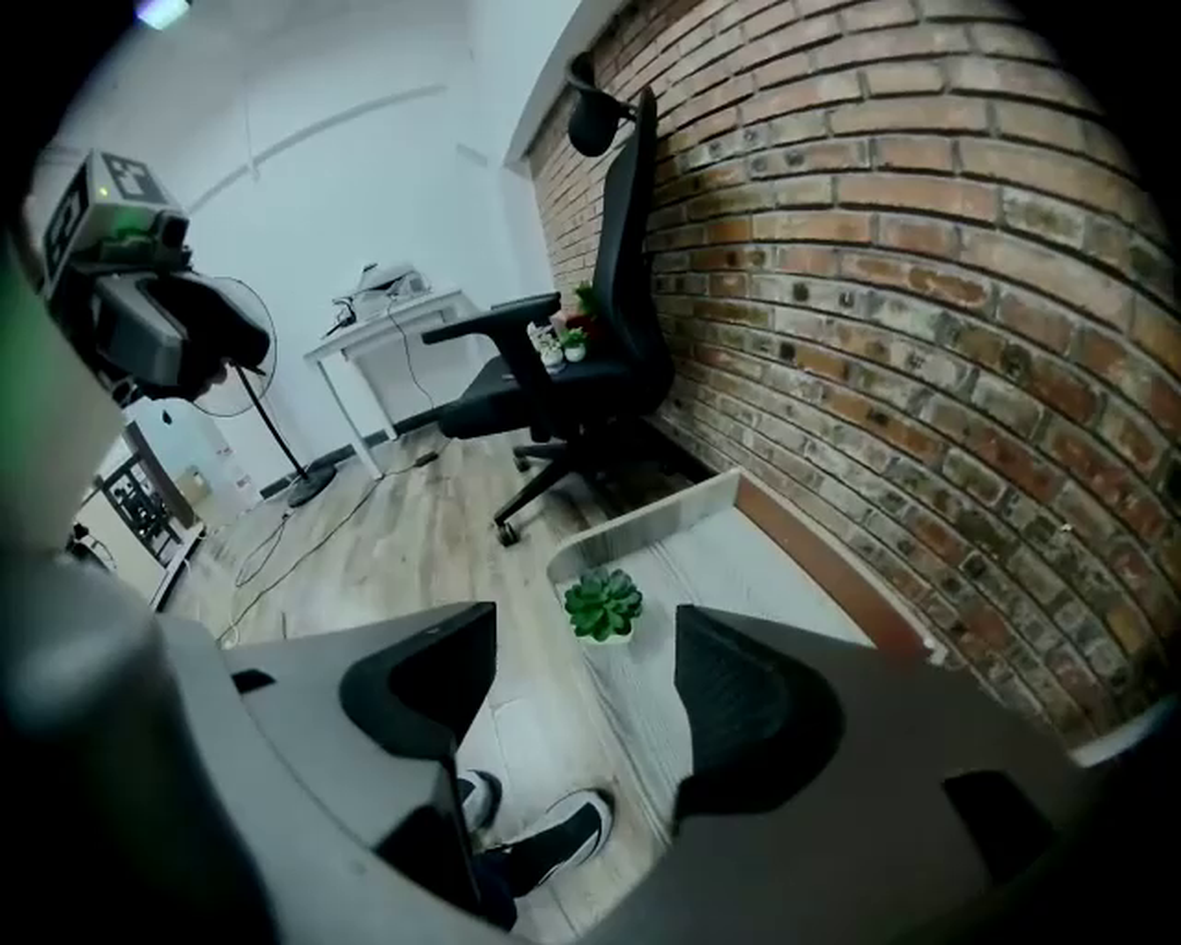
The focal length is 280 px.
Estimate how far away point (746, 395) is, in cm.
60.2
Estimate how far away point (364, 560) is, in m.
0.898
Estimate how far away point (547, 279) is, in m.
1.541
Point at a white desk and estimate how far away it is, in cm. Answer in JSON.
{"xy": [397, 323], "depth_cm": 103.0}
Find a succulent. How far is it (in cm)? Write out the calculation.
Pixel: (604, 604)
Endpoints: (599, 570), (606, 640)
Span in the image = √((606 - 599)² + (640 - 570)²) = 70 px
Actual span ≈ 6.4 cm
Depth = focal length × actual span / span in the image = 280 × 6.4 / 70 = 25.6 cm
